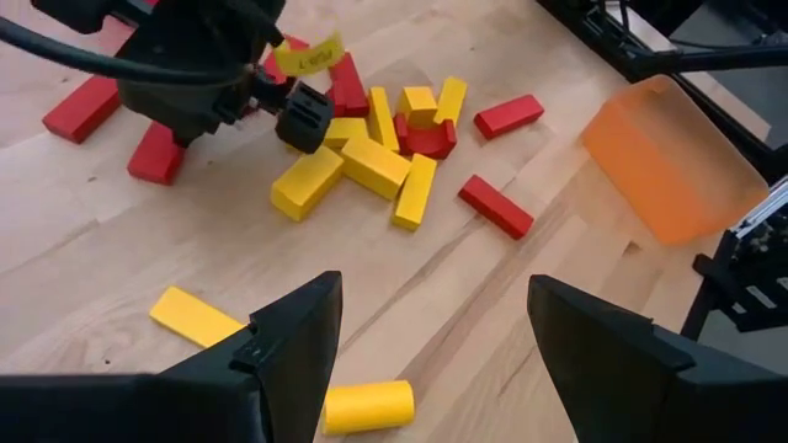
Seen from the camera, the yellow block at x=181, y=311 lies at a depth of 0.274m.
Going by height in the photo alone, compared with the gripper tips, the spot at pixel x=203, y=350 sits lower.
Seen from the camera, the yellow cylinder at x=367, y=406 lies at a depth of 0.269m.
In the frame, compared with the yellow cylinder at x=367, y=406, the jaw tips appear higher.
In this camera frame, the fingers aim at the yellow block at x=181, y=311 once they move down.
